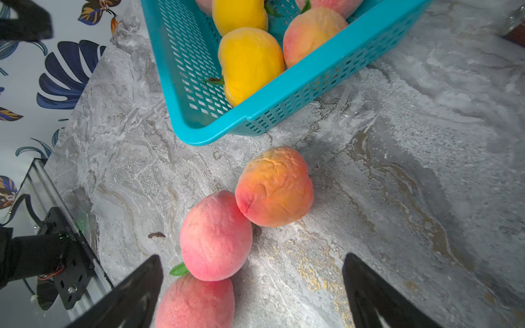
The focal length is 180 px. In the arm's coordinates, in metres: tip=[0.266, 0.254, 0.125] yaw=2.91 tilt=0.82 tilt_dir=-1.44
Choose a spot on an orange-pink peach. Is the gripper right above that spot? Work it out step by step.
Orange-pink peach: at (216, 231)
Spot straight below the gripper: (293, 241)
Offset right in the picture ~ -0.055 m
Offset up in the picture ~ 0.012 m
Picture right, in the arm's axes = (cos(yaw), sin(yaw)) = (cos(2.91), sin(2.91)) = (-0.973, 0.230)
Picture up, in the arm's axes = (-sin(yaw), cos(yaw)) = (-0.230, -0.973)
Move = offset right * picture right + offset up * picture up = -0.055 * (-0.973, 0.230) + 0.012 * (-0.230, -0.973) = (0.051, -0.024) m
New position = tip + move = (0.266, 0.254) + (0.051, -0.024) = (0.317, 0.230) m
Distance to move = sqrt(0.051**2 + (-0.024)**2) = 0.056 m
Lined up (within 0.02 m)? 0.056 >= 0.02, so no
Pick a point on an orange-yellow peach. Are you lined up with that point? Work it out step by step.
Orange-yellow peach: at (274, 190)
Spot straight below the gripper: (293, 241)
Offset right in the picture ~ -0.003 m
Offset up in the picture ~ 0.042 m
Picture right, in the arm's axes = (cos(yaw), sin(yaw)) = (cos(2.91), sin(2.91)) = (-0.973, 0.230)
Picture up, in the arm's axes = (-sin(yaw), cos(yaw)) = (-0.230, -0.973)
Move = offset right * picture right + offset up * picture up = -0.003 * (-0.973, 0.230) + 0.042 * (-0.230, -0.973) = (-0.007, -0.042) m
New position = tip + move = (0.266, 0.254) + (-0.007, -0.042) = (0.259, 0.212) m
Distance to move = sqrt((-0.007)**2 + (-0.042)**2) = 0.043 m
Lined up (within 0.02 m)? 0.043 >= 0.02, so no
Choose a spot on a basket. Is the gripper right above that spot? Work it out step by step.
Basket: at (184, 37)
Spot straight below the gripper: (293, 241)
Offset right in the picture ~ -0.120 m
Offset up in the picture ~ 0.241 m
Picture right, in the arm's axes = (cos(yaw), sin(yaw)) = (cos(2.91), sin(2.91)) = (-0.973, 0.230)
Picture up, in the arm's axes = (-sin(yaw), cos(yaw)) = (-0.230, -0.973)
Move = offset right * picture right + offset up * picture up = -0.120 * (-0.973, 0.230) + 0.241 * (-0.230, -0.973) = (0.061, -0.262) m
New position = tip + move = (0.266, 0.254) + (0.061, -0.262) = (0.327, -0.008) m
Distance to move = sqrt(0.061**2 + (-0.262)**2) = 0.269 m
Lined up (within 0.02 m)? 0.269 >= 0.02, so no
